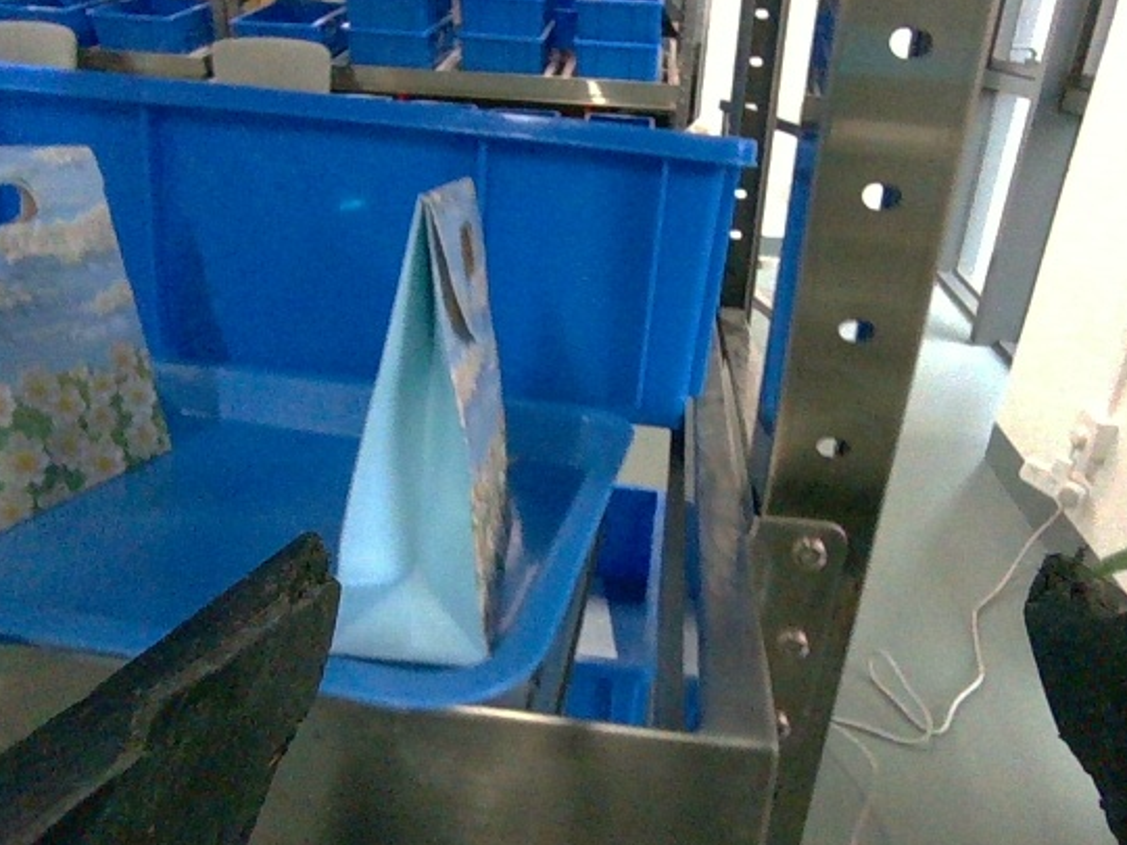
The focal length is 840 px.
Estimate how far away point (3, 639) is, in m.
0.25
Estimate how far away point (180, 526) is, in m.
0.36
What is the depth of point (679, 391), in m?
0.49
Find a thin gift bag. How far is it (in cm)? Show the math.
Position in the image: (40, 403)
Edges: (45, 149), (45, 508)
Span in pixels = 508 - 149 = 359 px
True span ≈ 16.1 cm
Depth = focal length * true span / span in pixels = 840 * 16.1 / 359 = 37.7 cm
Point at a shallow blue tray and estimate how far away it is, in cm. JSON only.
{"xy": [199, 514], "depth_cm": 37.6}
